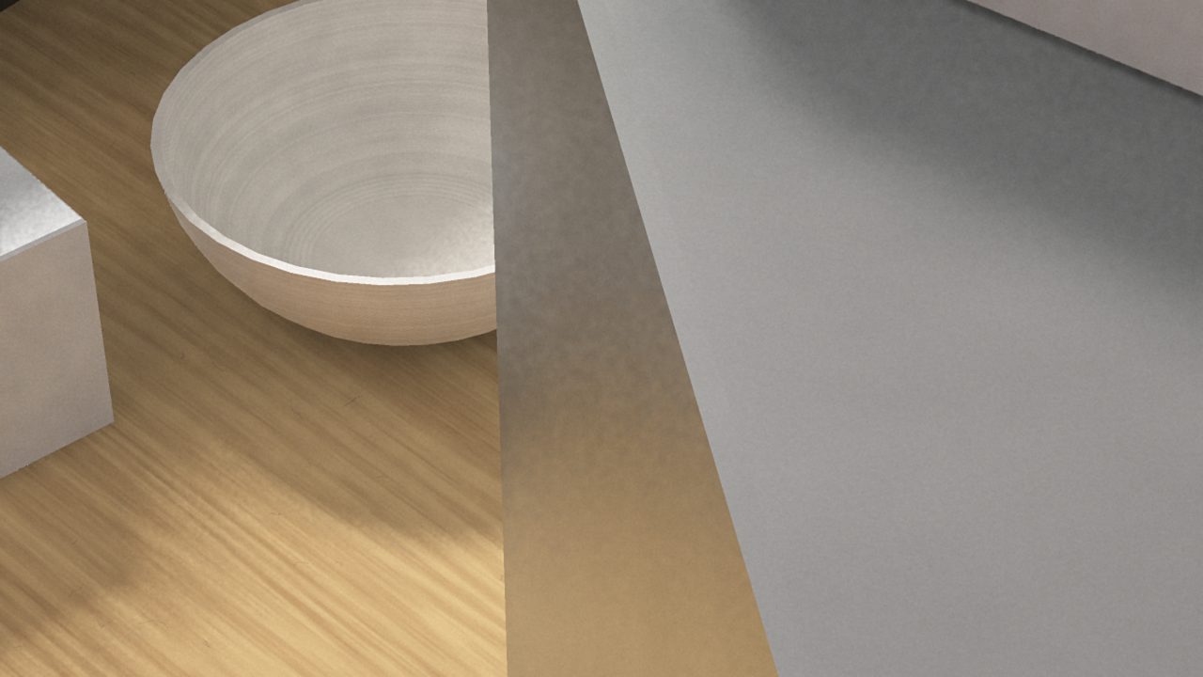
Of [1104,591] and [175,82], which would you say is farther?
[175,82]

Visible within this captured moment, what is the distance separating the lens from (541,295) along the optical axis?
0.56 meters

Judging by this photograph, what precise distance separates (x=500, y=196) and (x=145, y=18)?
0.45 m

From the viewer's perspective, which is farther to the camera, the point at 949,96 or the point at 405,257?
the point at 405,257

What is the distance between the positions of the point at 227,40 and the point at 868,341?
1.821 feet

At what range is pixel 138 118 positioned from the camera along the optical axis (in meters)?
1.00

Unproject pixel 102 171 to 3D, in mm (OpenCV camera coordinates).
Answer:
(-157, -53, 975)

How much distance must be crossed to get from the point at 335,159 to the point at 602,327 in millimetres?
486

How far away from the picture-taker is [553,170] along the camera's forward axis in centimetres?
52.6

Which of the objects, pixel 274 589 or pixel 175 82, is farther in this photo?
pixel 175 82

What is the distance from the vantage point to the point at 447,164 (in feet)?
3.17

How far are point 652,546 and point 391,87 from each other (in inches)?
20.74

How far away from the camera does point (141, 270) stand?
937 millimetres

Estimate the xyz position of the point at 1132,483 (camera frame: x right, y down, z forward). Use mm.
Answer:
(67, 18, 389)

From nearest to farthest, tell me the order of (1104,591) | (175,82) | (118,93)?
(1104,591) → (175,82) → (118,93)

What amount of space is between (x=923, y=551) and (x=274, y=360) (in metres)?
0.54

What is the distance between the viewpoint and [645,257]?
432mm

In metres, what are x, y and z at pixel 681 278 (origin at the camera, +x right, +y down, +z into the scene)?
(0.011, -0.008, 0.420)

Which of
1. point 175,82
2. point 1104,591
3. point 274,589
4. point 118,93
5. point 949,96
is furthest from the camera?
point 118,93

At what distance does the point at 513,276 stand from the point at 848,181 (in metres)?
0.18

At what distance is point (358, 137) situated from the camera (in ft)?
3.17

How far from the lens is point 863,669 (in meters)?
0.36

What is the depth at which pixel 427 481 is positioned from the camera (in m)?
0.86
